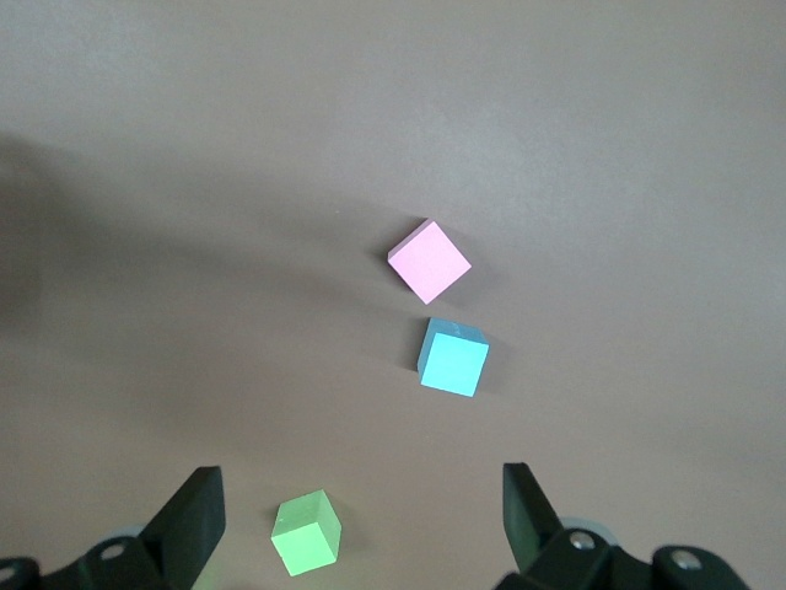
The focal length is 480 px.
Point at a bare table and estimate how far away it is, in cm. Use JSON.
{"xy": [613, 184], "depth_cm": 51.3}
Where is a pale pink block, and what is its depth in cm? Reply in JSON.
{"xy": [429, 261], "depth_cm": 46.8}
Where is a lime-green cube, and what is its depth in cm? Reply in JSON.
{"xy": [308, 534], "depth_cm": 55.0}
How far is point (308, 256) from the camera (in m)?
0.529
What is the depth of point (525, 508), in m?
0.122
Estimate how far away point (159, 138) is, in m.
0.499
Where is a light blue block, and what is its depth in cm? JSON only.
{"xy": [455, 360], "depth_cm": 49.8}
